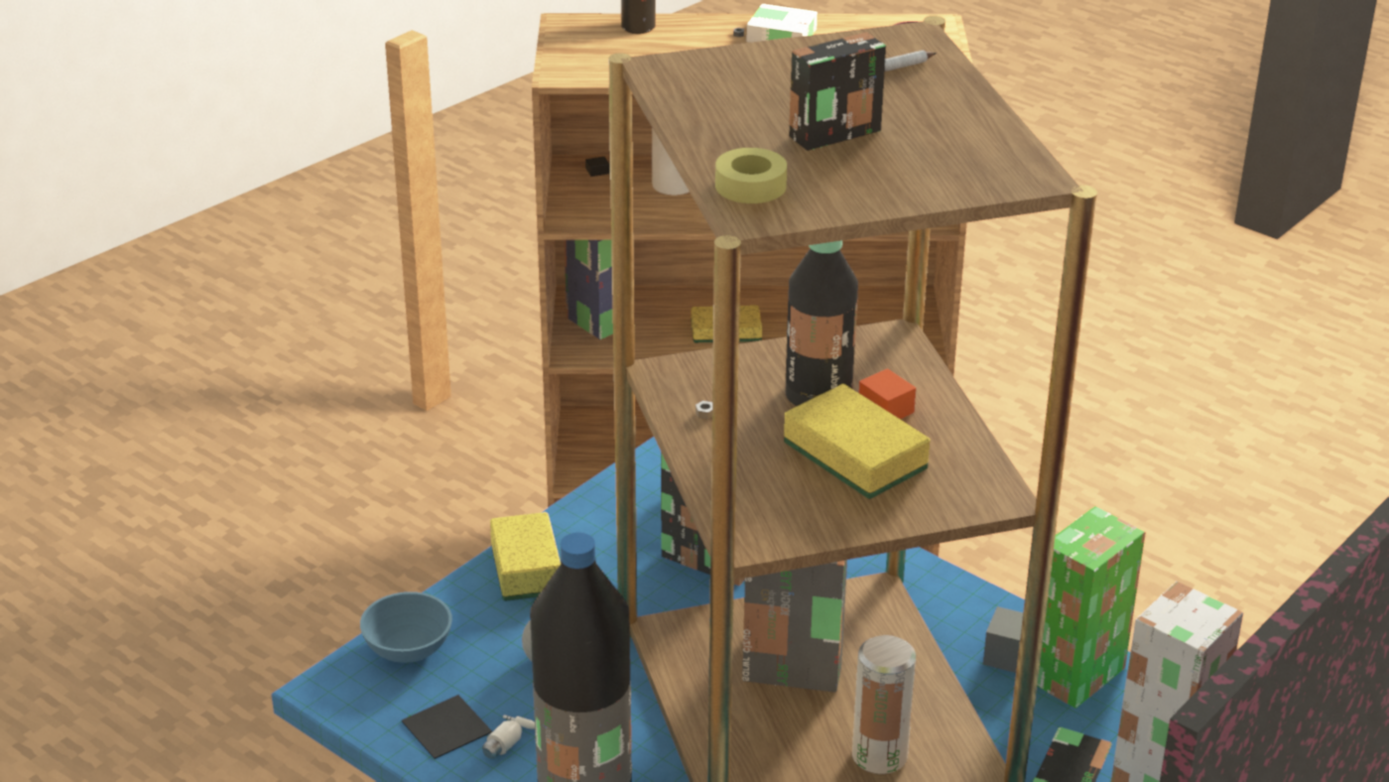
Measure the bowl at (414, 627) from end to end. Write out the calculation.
Physical size ≈ 9.0 cm
Edges: (360, 627), (449, 627)
Size in the image = 449 − 360 = 89 px
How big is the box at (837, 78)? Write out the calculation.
Physical size ≈ 8.4 cm
Edges: (835, 142), (839, 39)
Size in the image = √((839 − 835)² + (142 − 39)²) = 103 px
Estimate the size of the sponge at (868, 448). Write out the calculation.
Physical size ≈ 12.1 cm
Edges: (802, 404), (911, 477)
Size in the image = √((911 − 802)² + (477 − 404)²) = 131 px
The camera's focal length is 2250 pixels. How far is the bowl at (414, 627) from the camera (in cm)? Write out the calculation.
Depth = focal length × physical size / size in the image = 2250 × 9.0 / 89 = 227.5 cm
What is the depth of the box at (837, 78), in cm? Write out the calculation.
Depth = focal length × physical size / size in the image = 2250 × 8.4 / 103 = 183.5 cm
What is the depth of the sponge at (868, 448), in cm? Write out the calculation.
Depth = focal length × physical size / size in the image = 2250 × 12.1 / 131 = 207.8 cm
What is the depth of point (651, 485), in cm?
253.2
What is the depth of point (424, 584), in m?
3.874
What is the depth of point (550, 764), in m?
2.046
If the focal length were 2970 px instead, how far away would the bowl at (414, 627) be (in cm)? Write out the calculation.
Depth = focal length × physical size / size in the image = 2970 × 9.0 / 89 = 300.3 cm
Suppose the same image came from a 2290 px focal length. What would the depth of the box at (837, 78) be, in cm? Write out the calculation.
Depth = focal length × physical size / size in the image = 2290 × 8.4 / 103 = 186.8 cm
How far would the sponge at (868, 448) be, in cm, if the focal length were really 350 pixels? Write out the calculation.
Depth = focal length × physical size / size in the image = 350 × 12.1 / 131 = 32.3 cm
